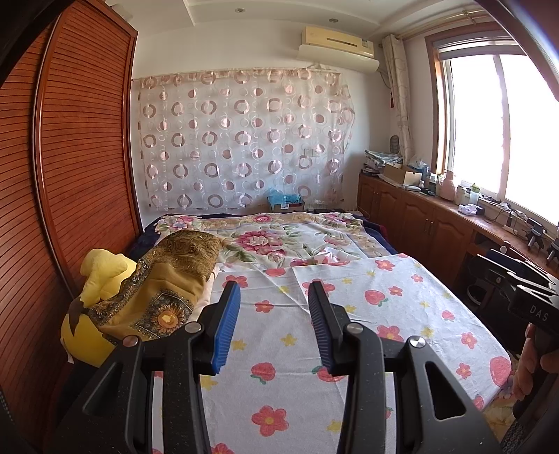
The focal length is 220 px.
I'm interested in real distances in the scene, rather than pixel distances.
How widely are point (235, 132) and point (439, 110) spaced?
186.9 cm

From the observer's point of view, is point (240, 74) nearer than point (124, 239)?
No

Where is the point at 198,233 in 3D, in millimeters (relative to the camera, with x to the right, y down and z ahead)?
(-161, -5, 443)

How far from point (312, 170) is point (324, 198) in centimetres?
31.4

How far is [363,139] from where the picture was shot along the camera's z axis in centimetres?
196.2

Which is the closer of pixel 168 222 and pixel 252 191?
pixel 168 222

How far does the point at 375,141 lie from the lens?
198.4cm

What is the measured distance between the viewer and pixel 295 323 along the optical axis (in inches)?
13.07

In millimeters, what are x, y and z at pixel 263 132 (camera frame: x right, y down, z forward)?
(-101, -948, 1831)

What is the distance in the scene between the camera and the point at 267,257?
1012 mm

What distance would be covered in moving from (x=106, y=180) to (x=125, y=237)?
340 mm

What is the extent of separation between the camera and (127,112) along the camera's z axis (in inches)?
33.95

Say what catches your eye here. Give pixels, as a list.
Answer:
- white strawberry-print cotton cloth (352, 313)

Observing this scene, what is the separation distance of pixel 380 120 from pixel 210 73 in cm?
178.9

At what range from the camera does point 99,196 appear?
729 millimetres

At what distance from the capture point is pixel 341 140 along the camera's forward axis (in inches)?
75.80

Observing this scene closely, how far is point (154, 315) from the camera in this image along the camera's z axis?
0.877 ft

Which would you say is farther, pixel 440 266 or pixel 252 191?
pixel 252 191
